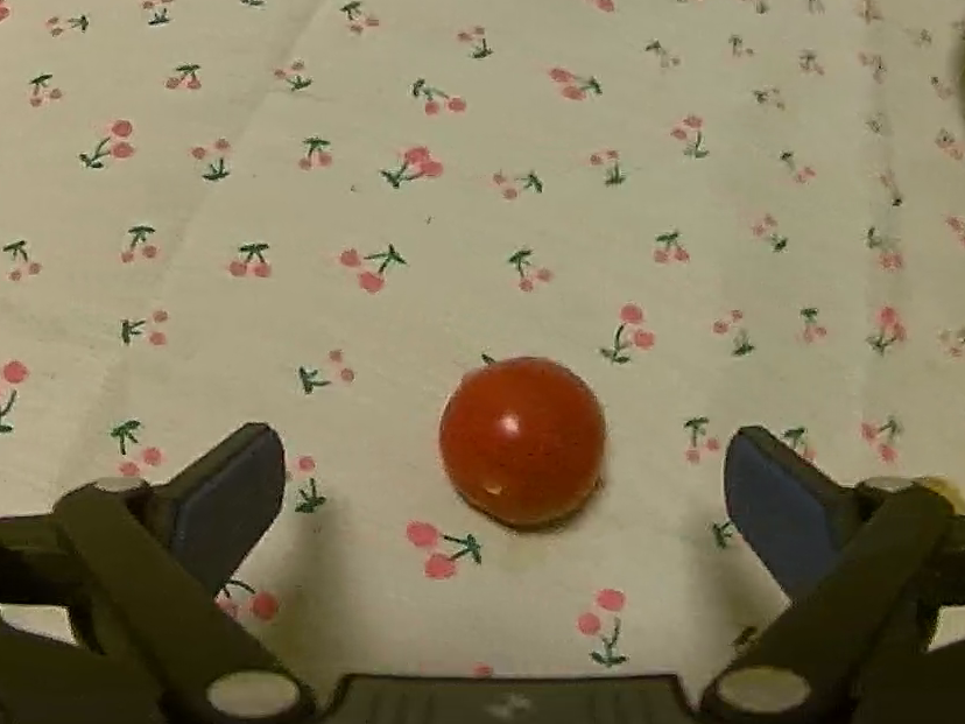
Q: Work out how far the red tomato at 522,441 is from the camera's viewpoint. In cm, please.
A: ~18.1 cm
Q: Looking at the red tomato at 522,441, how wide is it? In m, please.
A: ~0.037 m
